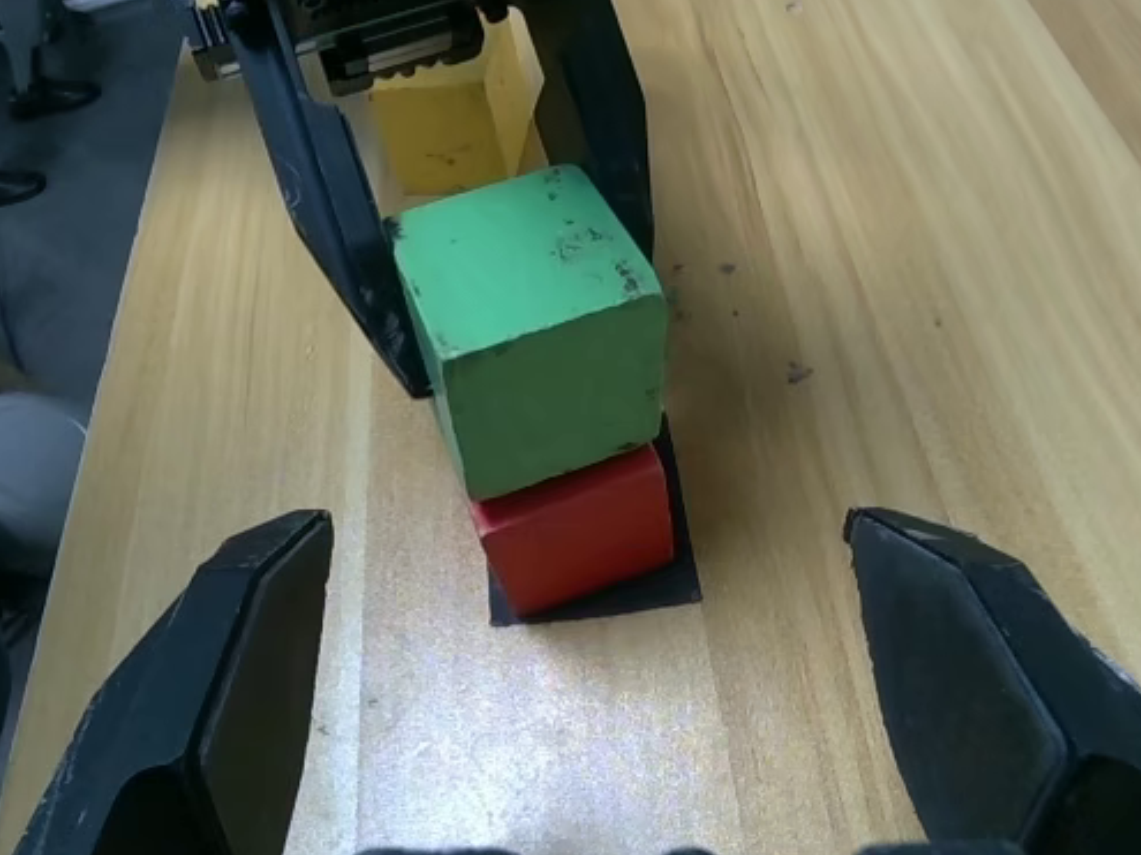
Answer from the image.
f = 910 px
Tell me how wide the red block at pixel <570, 531> is.
=> 4.0 centimetres
I'm trying to tell which is farther from the camera, the pale green block at pixel <531, 346> or the red block at pixel <570, 531>.
=> That's the red block.
In three-dimensional space, how far apart are the pale green block at pixel <531, 346> and the red block at pixel <570, 531>?
=> Just about 4.9 centimetres.
